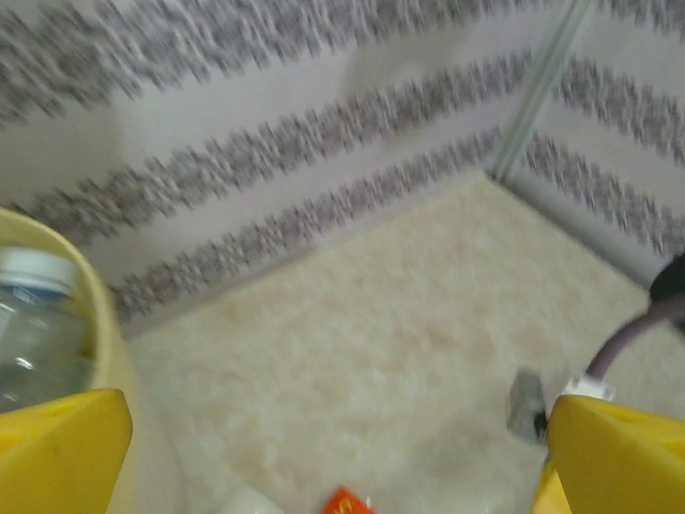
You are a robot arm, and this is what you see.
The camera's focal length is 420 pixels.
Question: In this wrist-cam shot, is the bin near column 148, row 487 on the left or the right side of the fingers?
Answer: left

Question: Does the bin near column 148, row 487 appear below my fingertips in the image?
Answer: yes

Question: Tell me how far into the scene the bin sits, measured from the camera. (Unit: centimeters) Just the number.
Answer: 25.8

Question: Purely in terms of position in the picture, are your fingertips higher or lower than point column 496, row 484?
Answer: higher

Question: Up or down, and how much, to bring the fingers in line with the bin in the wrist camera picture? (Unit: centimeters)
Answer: 16.8 down

